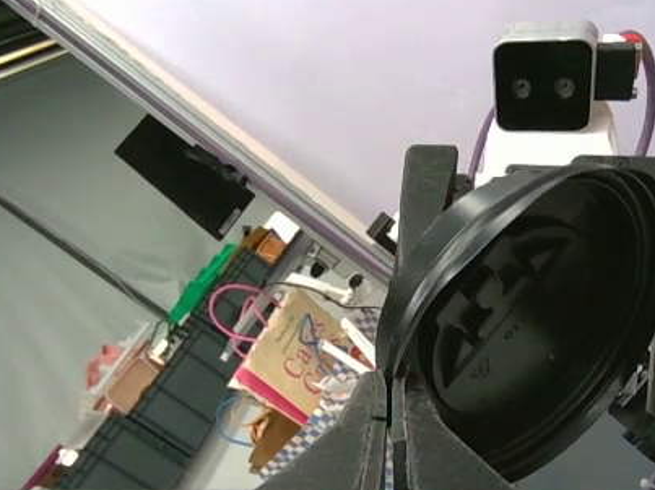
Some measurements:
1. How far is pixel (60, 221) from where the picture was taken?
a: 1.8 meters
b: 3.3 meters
b
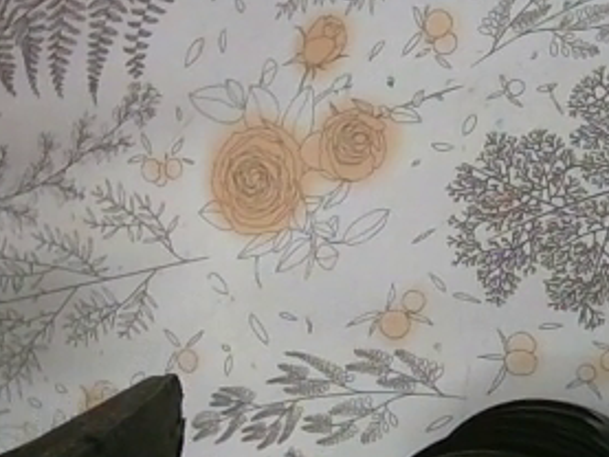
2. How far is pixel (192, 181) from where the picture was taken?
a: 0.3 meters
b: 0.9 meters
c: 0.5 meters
a
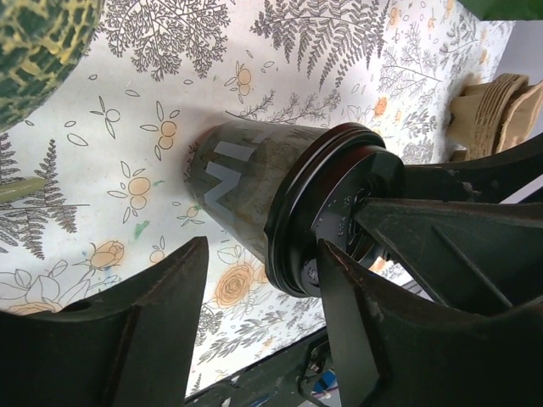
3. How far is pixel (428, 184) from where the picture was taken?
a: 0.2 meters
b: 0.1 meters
a
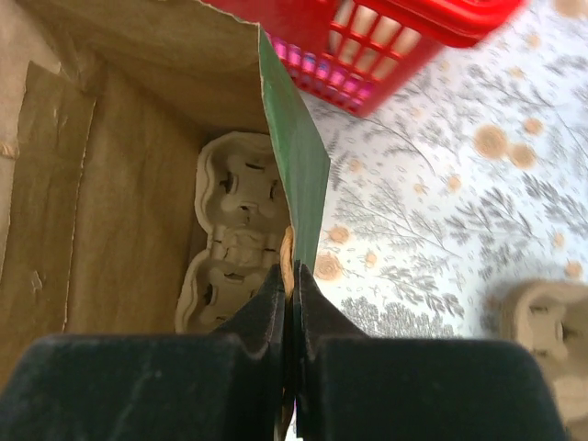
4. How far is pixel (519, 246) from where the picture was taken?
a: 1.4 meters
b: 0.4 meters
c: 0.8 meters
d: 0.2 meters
b
